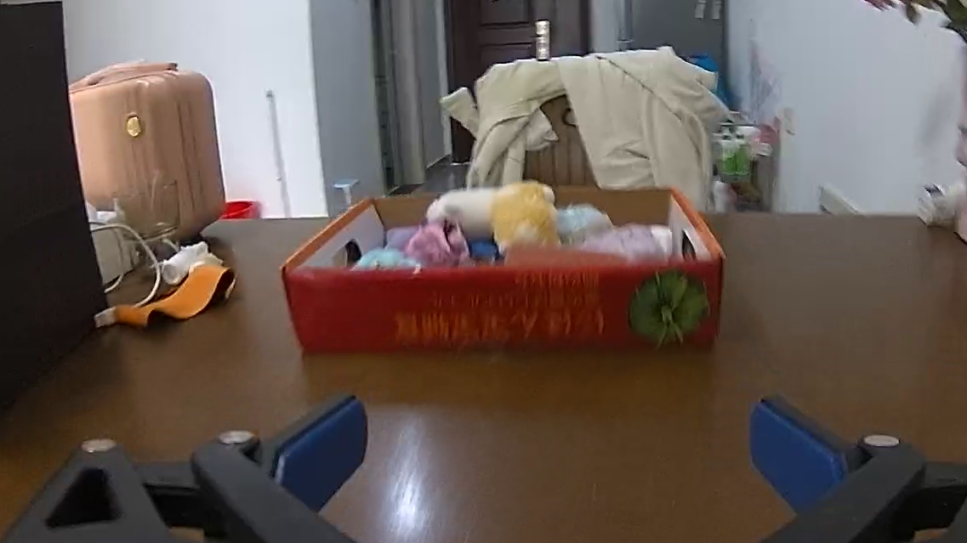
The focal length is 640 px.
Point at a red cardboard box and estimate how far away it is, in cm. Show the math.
Location: (344, 309)
Edge pixels: (282, 272), (722, 265)
Apparent size = √((722 - 282)² + (272 - 265)²) = 440 px
True size ≈ 32.4 cm
Depth = focal length · true size / apparent size = 640 · 32.4 / 440 = 47.1 cm
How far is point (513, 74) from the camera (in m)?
1.322
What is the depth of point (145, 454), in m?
0.332
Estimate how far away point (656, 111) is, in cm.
126.2
